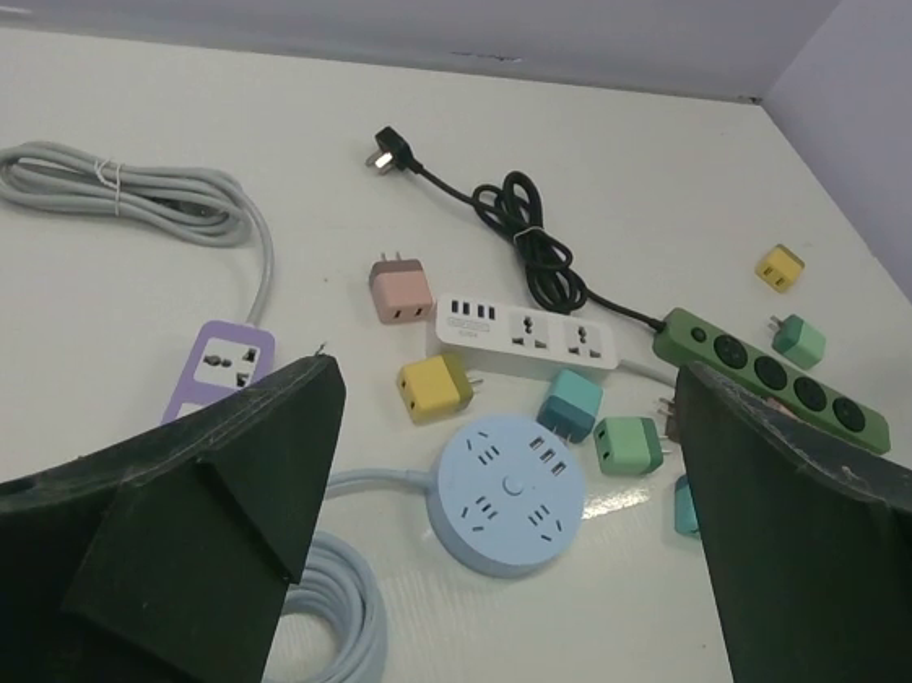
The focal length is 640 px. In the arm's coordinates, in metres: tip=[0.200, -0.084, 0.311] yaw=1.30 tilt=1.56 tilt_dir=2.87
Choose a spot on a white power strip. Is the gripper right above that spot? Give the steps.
White power strip: at (499, 337)
Spot straight below the gripper: (334, 614)
Offset right in the image ≈ 0.087 m
Offset up in the image ≈ 0.211 m
Image right, in the arm's axes = (cos(yaw), sin(yaw)) = (cos(1.30), sin(1.30)) = (0.267, 0.964)
Image up, in the arm's axes = (-sin(yaw), cos(yaw)) = (-0.964, 0.267)
Move = offset right × image right + offset up × image up = 0.087 × (0.267, 0.964) + 0.211 × (-0.964, 0.267) = (-0.180, 0.140) m
Target = tip + move = (0.200, -0.084) + (-0.180, 0.140) = (0.020, 0.056) m
Length of the move = √((-0.180)² + 0.140²) = 0.228 m
Lined up (within 0.02 m)? 0.228 ≥ 0.02, so no
